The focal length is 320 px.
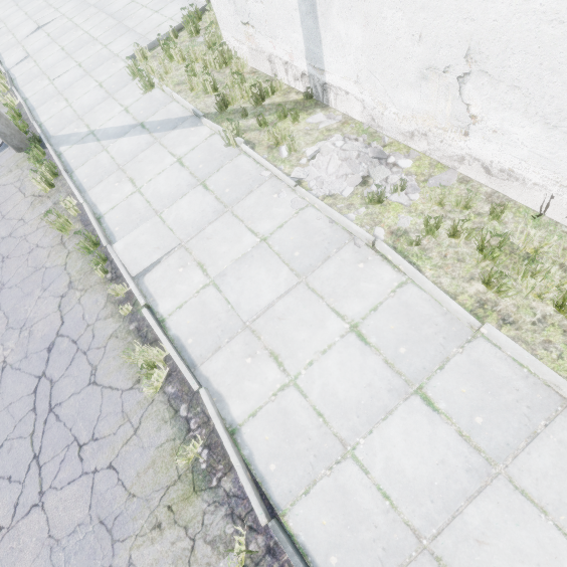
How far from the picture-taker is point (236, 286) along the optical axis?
15.6 ft

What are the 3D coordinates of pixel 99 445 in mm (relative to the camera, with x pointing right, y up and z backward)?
(-2423, -2133, -4084)

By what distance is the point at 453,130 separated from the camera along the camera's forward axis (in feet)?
14.7

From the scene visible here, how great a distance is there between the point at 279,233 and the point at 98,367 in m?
3.40

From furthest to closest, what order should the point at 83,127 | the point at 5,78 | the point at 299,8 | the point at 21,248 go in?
the point at 5,78, the point at 83,127, the point at 21,248, the point at 299,8

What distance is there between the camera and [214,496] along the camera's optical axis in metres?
3.50

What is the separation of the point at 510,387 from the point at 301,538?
2.66 meters

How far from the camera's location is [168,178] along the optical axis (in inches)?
252

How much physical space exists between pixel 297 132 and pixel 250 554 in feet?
20.6

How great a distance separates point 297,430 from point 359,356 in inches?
44.9

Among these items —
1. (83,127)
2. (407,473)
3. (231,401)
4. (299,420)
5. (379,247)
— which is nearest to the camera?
(407,473)

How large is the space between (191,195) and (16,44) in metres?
13.1

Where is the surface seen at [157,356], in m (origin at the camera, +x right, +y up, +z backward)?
(-1.76, -1.02, -4.39)

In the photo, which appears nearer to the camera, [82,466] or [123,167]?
[82,466]

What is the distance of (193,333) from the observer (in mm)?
4575

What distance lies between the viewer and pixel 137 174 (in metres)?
6.71

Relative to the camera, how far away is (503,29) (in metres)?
3.33

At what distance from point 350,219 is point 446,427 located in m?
2.99

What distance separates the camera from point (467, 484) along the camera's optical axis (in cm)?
307

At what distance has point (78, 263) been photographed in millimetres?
5832

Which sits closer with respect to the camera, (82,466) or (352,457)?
(352,457)

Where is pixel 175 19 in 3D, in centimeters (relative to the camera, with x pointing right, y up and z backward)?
(-328, 795, -996)

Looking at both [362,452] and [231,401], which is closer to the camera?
[362,452]
